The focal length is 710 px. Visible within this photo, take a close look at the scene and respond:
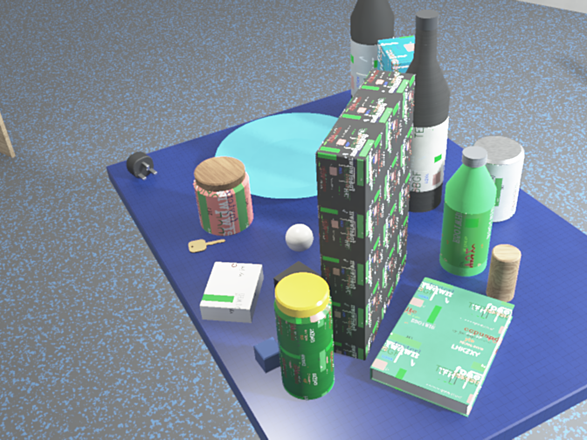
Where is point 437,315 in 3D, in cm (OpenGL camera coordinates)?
(18.0, -12.0, -89.6)

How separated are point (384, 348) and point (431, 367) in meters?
0.059

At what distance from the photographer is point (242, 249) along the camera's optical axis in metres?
1.054

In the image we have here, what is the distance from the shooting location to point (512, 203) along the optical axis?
41.46 inches

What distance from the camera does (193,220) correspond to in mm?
1117

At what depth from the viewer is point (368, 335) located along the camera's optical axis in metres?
0.860

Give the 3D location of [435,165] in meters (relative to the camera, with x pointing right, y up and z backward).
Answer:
(0.208, 0.080, -1.051)

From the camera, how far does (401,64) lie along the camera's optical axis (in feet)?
3.733

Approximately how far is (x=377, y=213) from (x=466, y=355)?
0.209m

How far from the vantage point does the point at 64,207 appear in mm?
2218

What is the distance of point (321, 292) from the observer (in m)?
0.753

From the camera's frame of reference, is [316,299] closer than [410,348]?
Yes

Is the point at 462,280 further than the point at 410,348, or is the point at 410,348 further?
the point at 462,280

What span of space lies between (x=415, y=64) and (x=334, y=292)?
13.99 inches

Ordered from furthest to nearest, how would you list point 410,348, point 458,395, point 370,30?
point 370,30
point 410,348
point 458,395

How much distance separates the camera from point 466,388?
2.643ft

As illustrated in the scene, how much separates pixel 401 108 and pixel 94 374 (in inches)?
45.86
